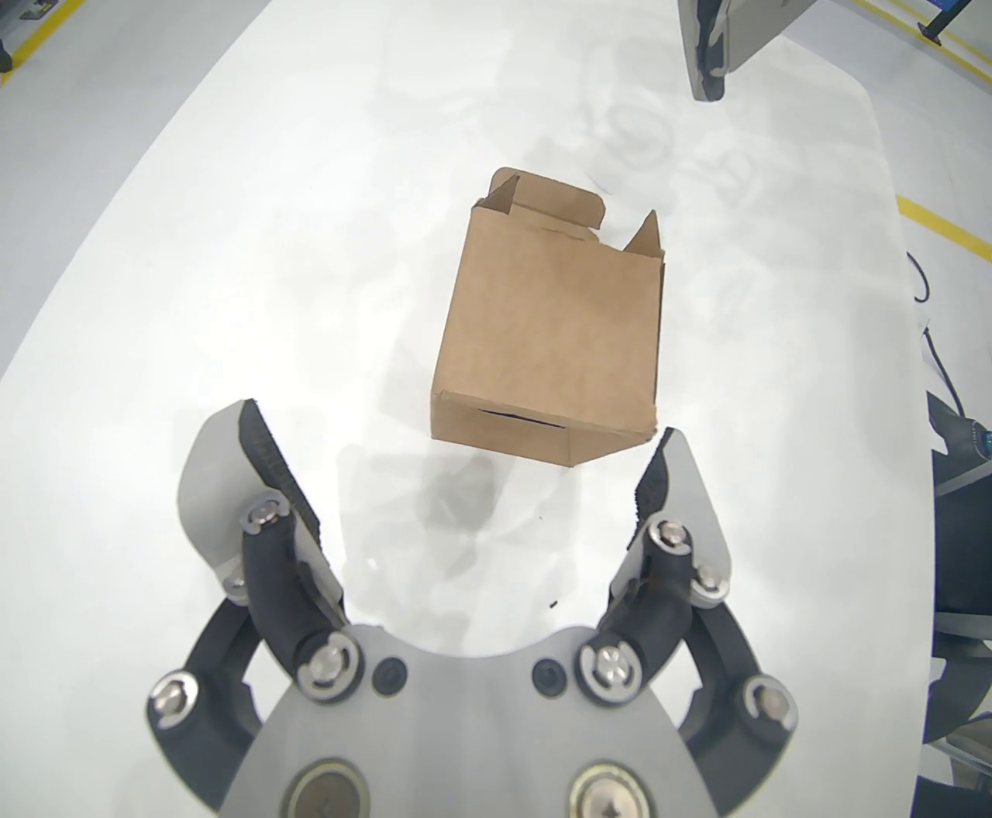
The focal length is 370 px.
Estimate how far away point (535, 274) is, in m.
0.132
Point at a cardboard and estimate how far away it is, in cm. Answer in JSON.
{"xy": [545, 370], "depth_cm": 12.1}
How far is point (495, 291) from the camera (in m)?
0.128
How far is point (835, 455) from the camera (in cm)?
23.4
